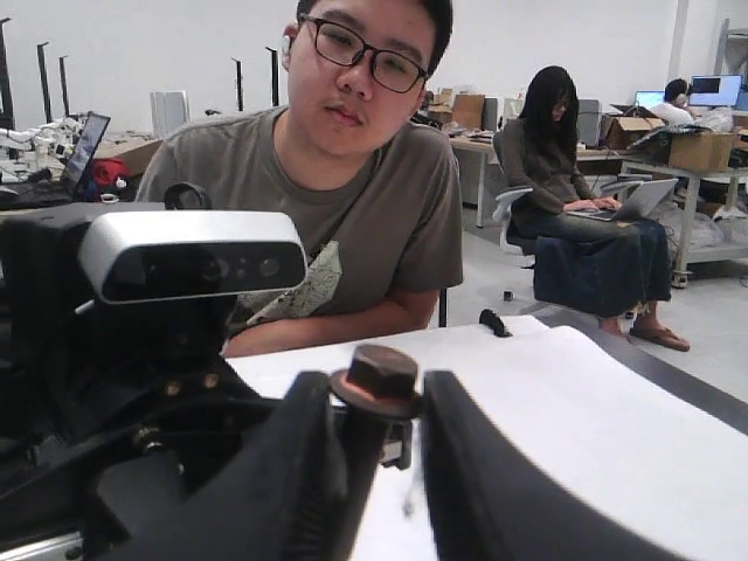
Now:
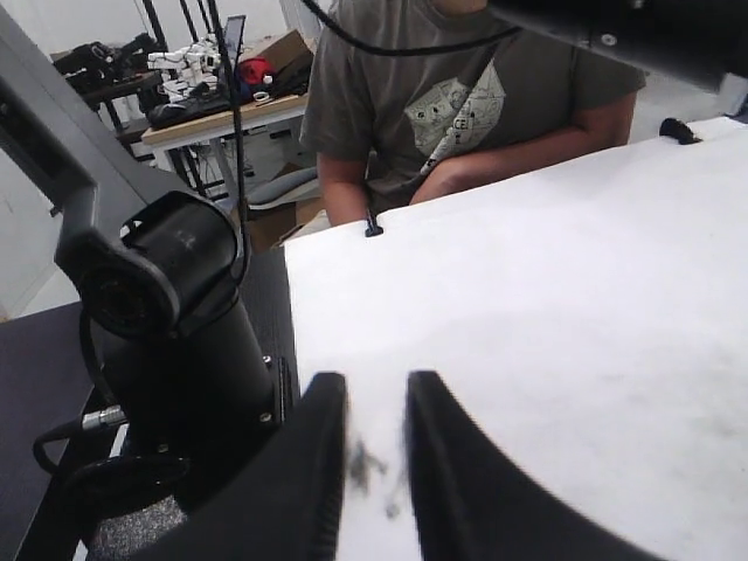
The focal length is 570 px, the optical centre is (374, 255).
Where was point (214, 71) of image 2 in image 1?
[62, 160]
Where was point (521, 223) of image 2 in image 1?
hidden
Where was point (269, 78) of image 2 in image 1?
[122, 183]
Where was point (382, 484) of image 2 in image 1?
out of view
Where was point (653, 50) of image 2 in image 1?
moved
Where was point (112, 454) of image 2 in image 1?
out of view
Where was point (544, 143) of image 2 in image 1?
[370, 318]
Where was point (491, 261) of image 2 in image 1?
hidden
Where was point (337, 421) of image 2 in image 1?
on the gripper
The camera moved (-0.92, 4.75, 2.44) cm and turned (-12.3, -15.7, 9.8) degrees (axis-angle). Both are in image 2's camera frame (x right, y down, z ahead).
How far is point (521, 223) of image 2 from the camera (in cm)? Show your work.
In image 1: hidden, so can't triangulate
Depth by eye ≈ 61.5 cm
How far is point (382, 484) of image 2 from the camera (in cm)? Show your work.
In image 1: out of view, so can't triangulate
Depth by eye ≈ 34.6 cm
